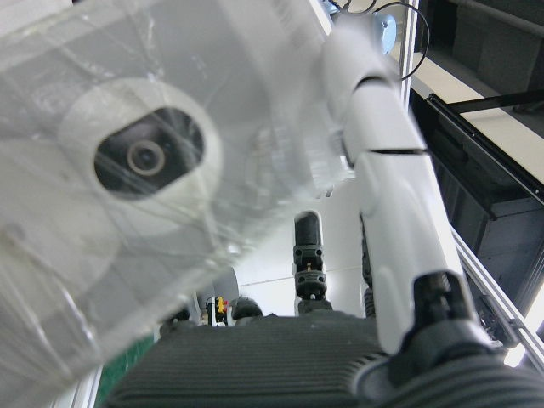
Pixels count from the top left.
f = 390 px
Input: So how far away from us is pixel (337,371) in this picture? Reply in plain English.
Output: Pixel (337,371) lies at roughly 12.7 centimeters from the camera.
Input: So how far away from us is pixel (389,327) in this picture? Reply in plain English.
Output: Pixel (389,327) lies at roughly 12.7 centimeters from the camera.
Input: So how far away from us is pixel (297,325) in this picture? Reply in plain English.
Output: Pixel (297,325) lies at roughly 16.0 centimeters from the camera.
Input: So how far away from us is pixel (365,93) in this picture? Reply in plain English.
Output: Pixel (365,93) lies at roughly 25.2 centimeters from the camera.
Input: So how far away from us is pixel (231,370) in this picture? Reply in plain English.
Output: Pixel (231,370) lies at roughly 13.3 centimeters from the camera.
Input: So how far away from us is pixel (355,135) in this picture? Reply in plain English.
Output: Pixel (355,135) lies at roughly 24.1 centimeters from the camera.
